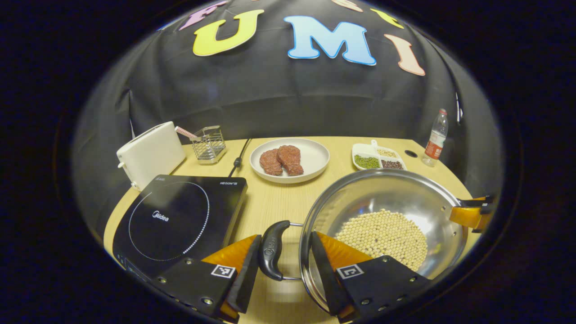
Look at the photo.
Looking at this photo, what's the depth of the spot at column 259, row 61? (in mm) 409 millimetres
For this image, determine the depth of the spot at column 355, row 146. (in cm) 42.1 centimetres
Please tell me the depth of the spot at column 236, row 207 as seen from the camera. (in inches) 8.3 inches
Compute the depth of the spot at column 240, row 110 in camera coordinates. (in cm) 53.1 centimetres
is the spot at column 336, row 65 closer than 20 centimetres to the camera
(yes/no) no
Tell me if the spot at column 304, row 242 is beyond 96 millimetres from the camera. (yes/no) yes
